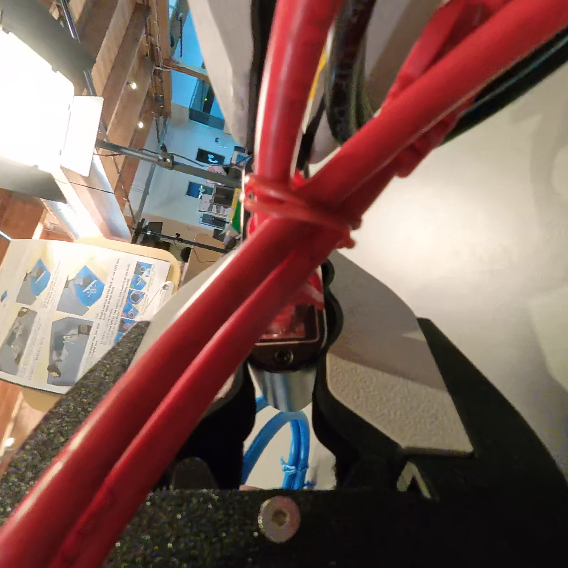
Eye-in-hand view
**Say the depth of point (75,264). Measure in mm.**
~679 millimetres

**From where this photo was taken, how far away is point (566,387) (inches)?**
~3.5 inches

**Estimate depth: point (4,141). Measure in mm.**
~627 millimetres

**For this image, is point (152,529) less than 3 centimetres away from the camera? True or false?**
false

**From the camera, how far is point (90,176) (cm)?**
~437.9 centimetres

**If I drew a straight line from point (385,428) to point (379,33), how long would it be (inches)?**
~3.2 inches

